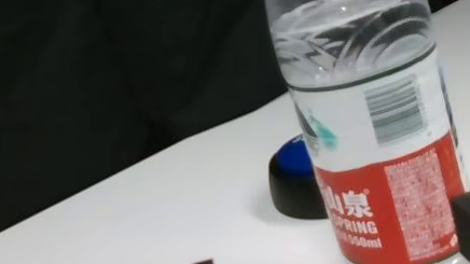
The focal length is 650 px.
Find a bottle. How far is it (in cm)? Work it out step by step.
Pixel: (348, 12)
Edges: (290, 89), (437, 58)
Size in pixels = sqrt((437 - 290)^2 + (89 - 58)^2) = 150 px
Real size ≈ 5.9 cm
Distance = focal length * real size / size in pixels = 650 * 5.9 / 150 = 25.6 cm
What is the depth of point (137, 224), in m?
0.514
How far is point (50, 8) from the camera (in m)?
0.577
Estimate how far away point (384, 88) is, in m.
0.257
